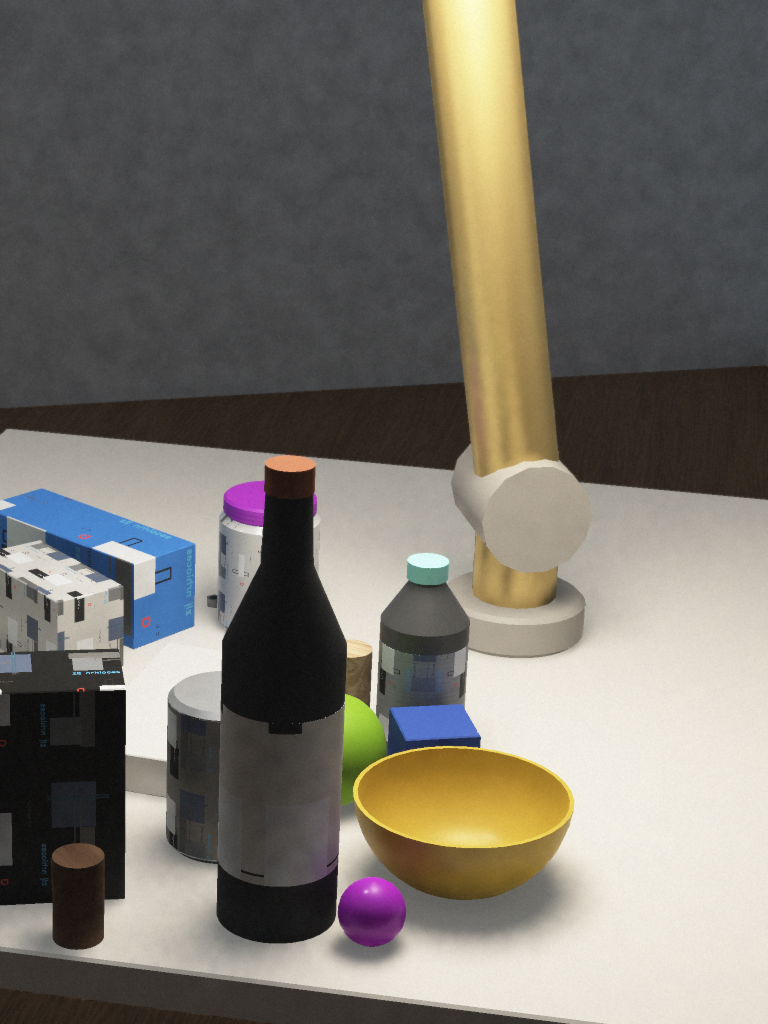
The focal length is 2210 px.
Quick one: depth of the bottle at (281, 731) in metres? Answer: 1.3
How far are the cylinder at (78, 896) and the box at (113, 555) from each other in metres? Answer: 0.5
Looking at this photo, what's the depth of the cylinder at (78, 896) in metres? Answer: 1.3
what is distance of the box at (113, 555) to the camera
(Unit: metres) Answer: 1.8
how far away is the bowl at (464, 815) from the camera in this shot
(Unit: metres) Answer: 1.5
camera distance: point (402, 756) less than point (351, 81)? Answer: Yes
